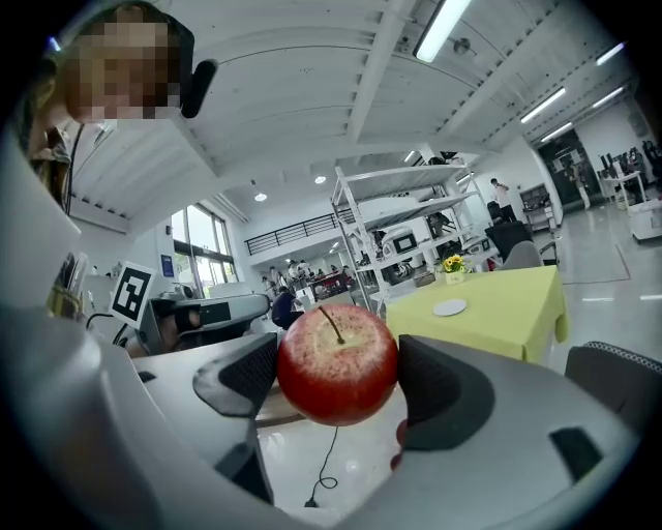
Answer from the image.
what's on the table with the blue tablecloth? the tablecloth is actually yellow-green, and it has a white plate and a small pot of yellow flowers on it.
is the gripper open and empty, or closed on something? closed on something
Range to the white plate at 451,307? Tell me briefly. About 58cm from the camera.
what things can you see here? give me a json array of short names ["apple", "gripper jaws", "table with tablecloth", "plate", "potted flowers", "metal shelving rack", "chairs", "people", "black and white marker", "windows", "ceiling lights", "railing", "black cable"]
